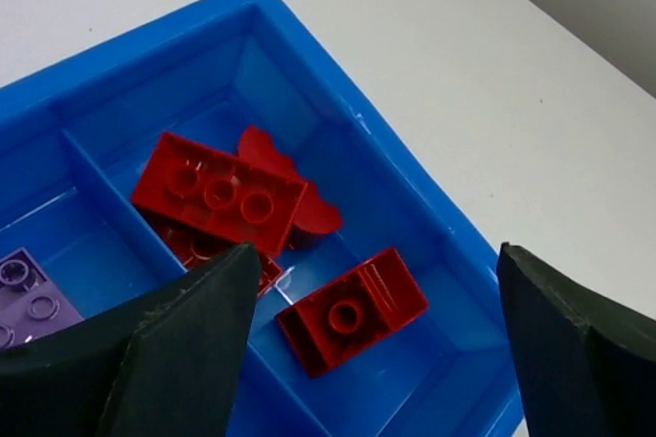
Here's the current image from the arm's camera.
Query: fingertips to the small red brick at (355, 310) under 5 cm?
Result: No.
Query: From the fingertips, how far forward (along the gripper axis) is the purple brick at (12, 296)? (in cm)
Result: 1.0
Query: can u tell if the blue bin at (428, 198) is left or right of gripper
Result: right
Query: Tell me the sideways offset of the purple brick at (12, 296) relative to the end effector. (in cm) Positive means left.
Result: 13.4
Query: I need the approach-axis distance from the fingertips to the blue bin at (428, 198). (in cm)
Result: 5.0
